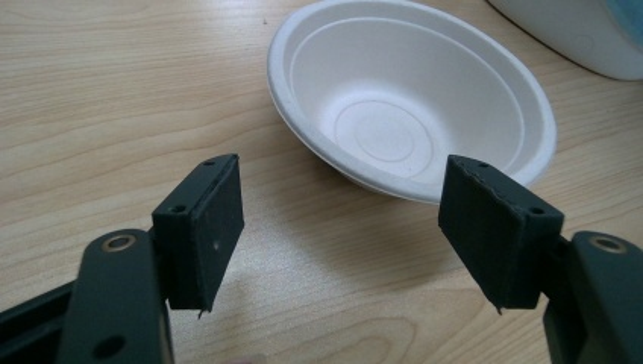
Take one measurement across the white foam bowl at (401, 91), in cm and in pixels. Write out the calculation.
Real size: about 12.8 cm
Opposite edges: (269, 62), (554, 140)
Size in the image = sqrt((554 - 269)^2 + (140 - 62)^2) = 295 px
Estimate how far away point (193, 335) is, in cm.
11.9
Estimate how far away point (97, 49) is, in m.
0.19
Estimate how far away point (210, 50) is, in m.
0.20
